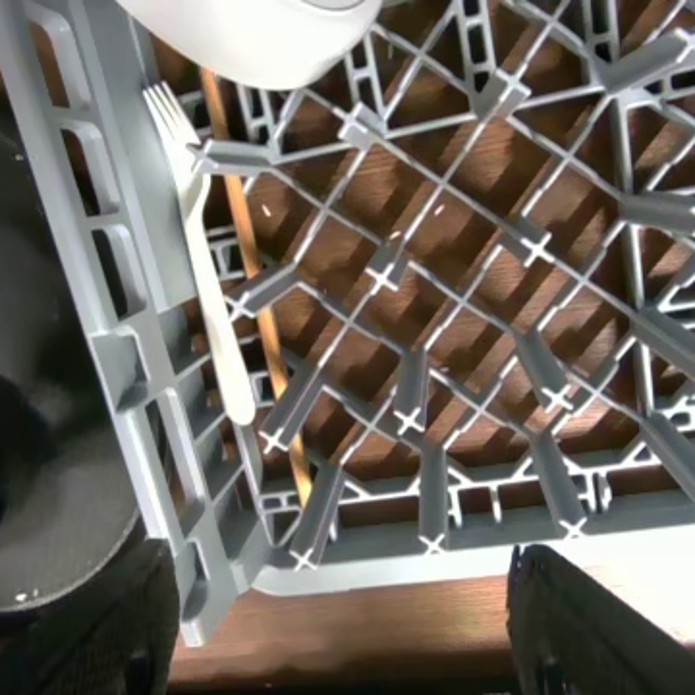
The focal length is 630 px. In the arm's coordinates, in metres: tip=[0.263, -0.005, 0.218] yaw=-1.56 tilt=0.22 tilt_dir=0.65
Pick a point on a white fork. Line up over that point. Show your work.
White fork: pixel (199, 273)
Spot straight below the gripper: (405, 304)
Error right in the picture: about -0.096 m
Error up in the picture: about 0.017 m
Picture right, in the arm's axes = (cos(yaw), sin(yaw)) = (cos(-1.56), sin(-1.56)) = (0.011, -1.000)
Picture up, in the arm's axes = (-sin(yaw), cos(yaw)) = (1.000, 0.011)
Move = error right * picture right + error up * picture up = -0.096 * (0.011, -1.000) + 0.017 * (1.000, 0.011) = (0.016, 0.096) m
New position = tip + move = (0.263, -0.005) + (0.016, 0.096) = (0.279, 0.091) m
Length of the move = sqrt(0.016^2 + 0.096^2) = 0.097 m
Lined up before the move (within 0.02 m)? 0.097 >= 0.02, so no
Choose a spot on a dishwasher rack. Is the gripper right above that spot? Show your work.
Dishwasher rack: pixel (543, 367)
Spot straight below the gripper: (405, 304)
Error right in the picture: about 0.059 m
Error up in the picture: about -0.015 m
Picture right, in the arm's axes = (cos(yaw), sin(yaw)) = (cos(-1.56), sin(-1.56)) = (0.011, -1.000)
Picture up, in the arm's axes = (-sin(yaw), cos(yaw)) = (1.000, 0.011)
Move = error right * picture right + error up * picture up = 0.059 * (0.011, -1.000) + (-0.015) * (1.000, 0.011) = (-0.014, -0.059) m
New position = tip + move = (0.263, -0.005) + (-0.014, -0.059) = (0.249, -0.064) m
Length of the move = sqrt((-0.014)^2 + (-0.059)^2) = 0.061 m
Lined up (within 0.02 m)? 0.061 >= 0.02, so no
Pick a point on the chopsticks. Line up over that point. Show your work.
Chopsticks: pixel (263, 329)
Spot straight below the gripper: (405, 304)
Error right in the picture: about -0.067 m
Error up in the picture: about -0.010 m
Picture right, in the arm's axes = (cos(yaw), sin(yaw)) = (cos(-1.56), sin(-1.56)) = (0.011, -1.000)
Picture up, in the arm's axes = (-sin(yaw), cos(yaw)) = (1.000, 0.011)
Move = error right * picture right + error up * picture up = -0.067 * (0.011, -1.000) + (-0.010) * (1.000, 0.011) = (-0.011, 0.067) m
New position = tip + move = (0.263, -0.005) + (-0.011, 0.067) = (0.252, 0.062) m
Length of the move = sqrt((-0.011)^2 + 0.067^2) = 0.068 m
Lined up before the move (within 0.02 m)? 0.068 >= 0.02, so no
